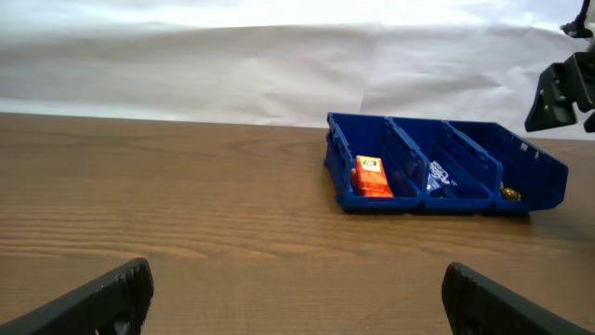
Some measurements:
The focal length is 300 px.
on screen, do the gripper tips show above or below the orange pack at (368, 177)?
The gripper tips appear below the orange pack at (368, 177) in the photo.
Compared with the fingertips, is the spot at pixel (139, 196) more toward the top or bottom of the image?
The spot at pixel (139, 196) is nearer the top of the image than the fingertips.
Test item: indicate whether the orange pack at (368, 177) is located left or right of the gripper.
Right, I think.
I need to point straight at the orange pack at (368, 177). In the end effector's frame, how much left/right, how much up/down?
Move 8.3 cm to the right and 11.3 cm down.
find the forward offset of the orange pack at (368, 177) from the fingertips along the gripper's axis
28.4 cm along the approach axis.
